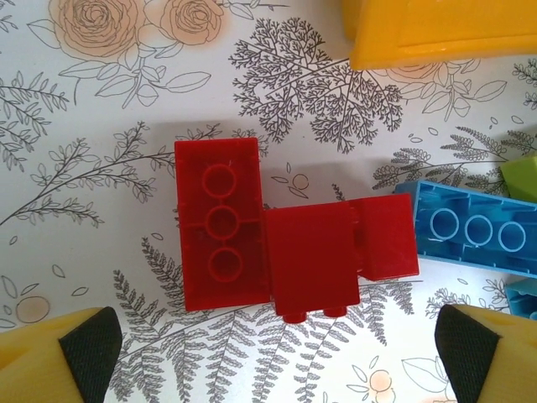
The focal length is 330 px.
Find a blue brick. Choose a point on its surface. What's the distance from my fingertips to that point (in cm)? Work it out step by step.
Where the fingertips would meet: pixel (277, 321), depth ≈ 9.4 cm
Blue brick: pixel (474, 227), depth ≈ 14.0 cm
Forward = object depth − fingertip depth = 14.0 − 9.4 = 4.6 cm
Right of the fingertips ≈ 8.6 cm
Down from the fingertips ≈ -2.3 cm
Distance = √(forward² + right² + down²) = √(4.6² + 8.6² + (-2.3)²) = 10.0 cm
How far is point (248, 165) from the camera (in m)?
0.127
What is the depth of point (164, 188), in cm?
14.4
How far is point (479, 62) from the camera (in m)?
0.167
